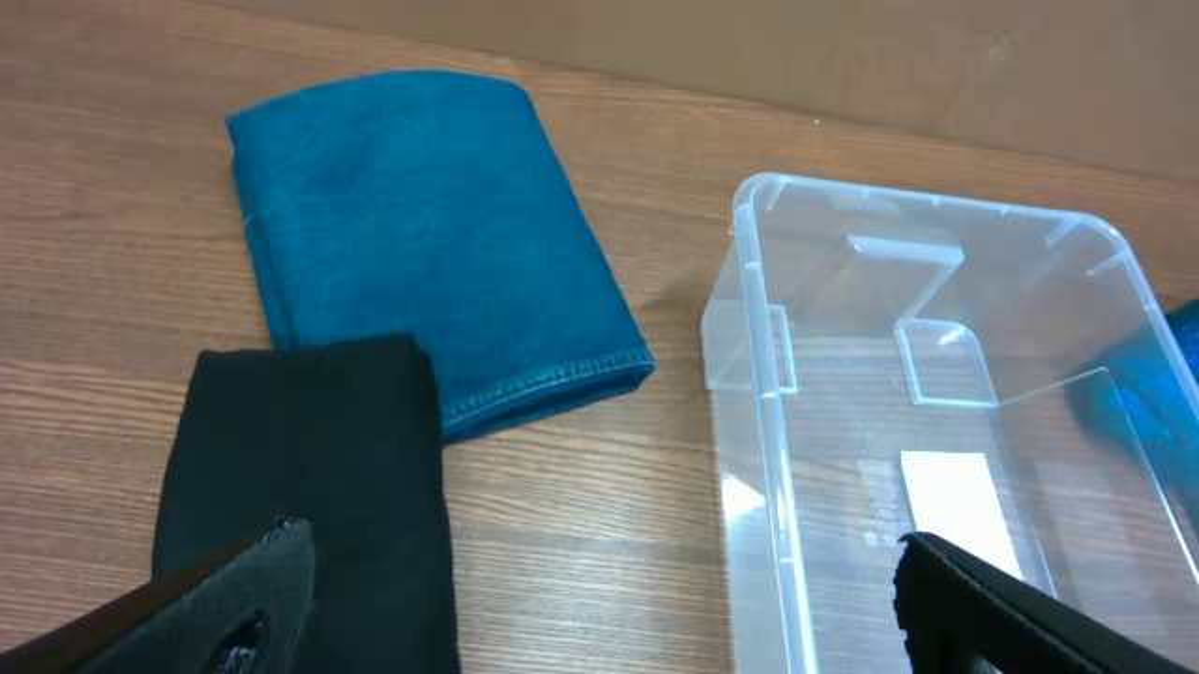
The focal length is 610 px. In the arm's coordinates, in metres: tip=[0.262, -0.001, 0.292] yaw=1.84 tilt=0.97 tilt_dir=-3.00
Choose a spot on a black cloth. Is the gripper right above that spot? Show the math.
Black cloth: at (308, 489)
Where the gripper would land: (508, 641)
Error right in the picture ≈ -0.111 m
Error up in the picture ≈ 0.067 m
Picture right, in the arm's axes = (cos(yaw), sin(yaw)) = (cos(1.84), sin(1.84)) = (-0.266, 0.964)
Picture up, in the arm's axes = (-sin(yaw), cos(yaw)) = (-0.964, -0.266)
Move = error right × picture right + error up × picture up = -0.111 × (-0.266, 0.964) + 0.067 × (-0.964, -0.266) = (-0.035, -0.125) m
New position = tip + move = (0.262, -0.001) + (-0.035, -0.125) = (0.227, -0.126) m
Distance to move = √((-0.035)² + (-0.125)²) = 0.130 m
Lined up (within 0.02 m)? 0.130 ≥ 0.02, so no
